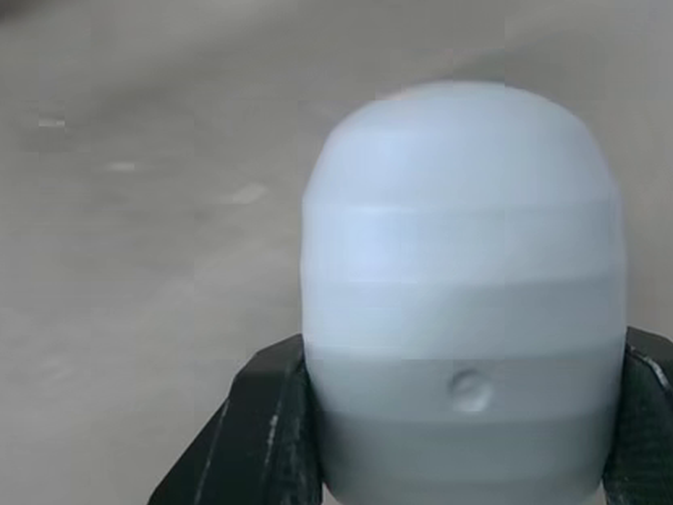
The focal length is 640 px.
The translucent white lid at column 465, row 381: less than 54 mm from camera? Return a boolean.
False
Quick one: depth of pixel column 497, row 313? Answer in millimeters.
72
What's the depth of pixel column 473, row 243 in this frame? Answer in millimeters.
73
